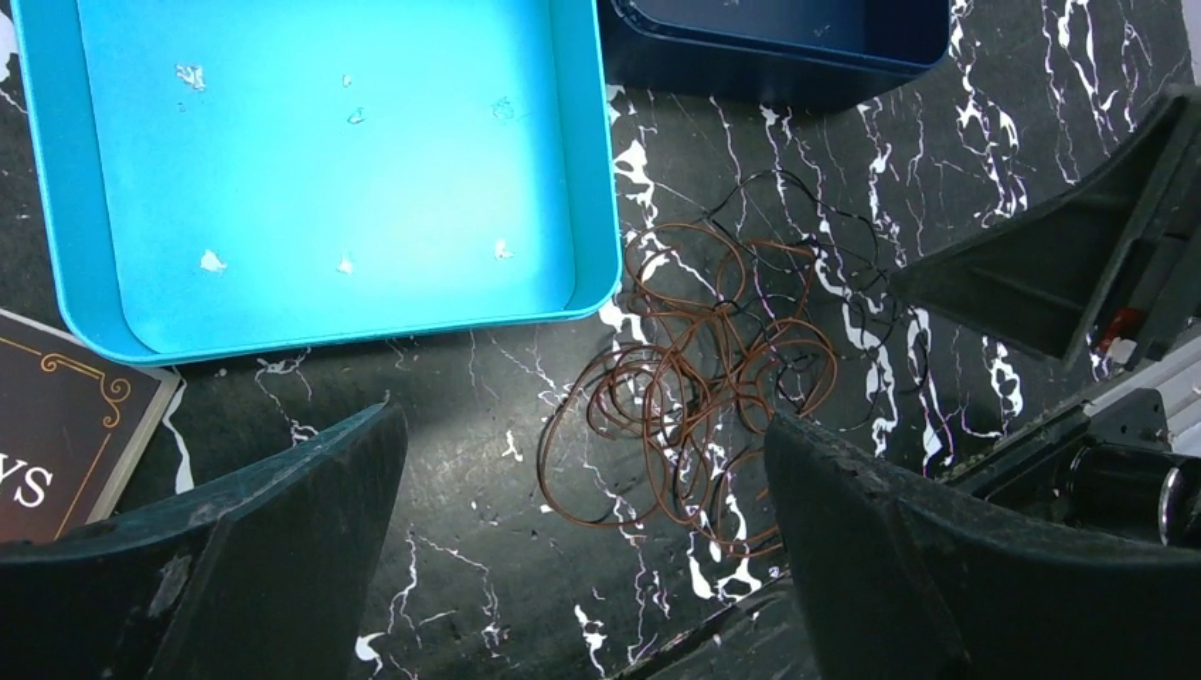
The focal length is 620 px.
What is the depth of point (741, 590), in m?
0.335
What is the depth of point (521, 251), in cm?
28.3
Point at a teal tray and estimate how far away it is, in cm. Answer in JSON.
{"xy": [323, 163], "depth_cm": 25.3}
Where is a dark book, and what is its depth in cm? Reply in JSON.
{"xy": [81, 403], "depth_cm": 21.4}
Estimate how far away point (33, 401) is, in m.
0.211
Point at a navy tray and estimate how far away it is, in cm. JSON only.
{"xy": [810, 55], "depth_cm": 27.6}
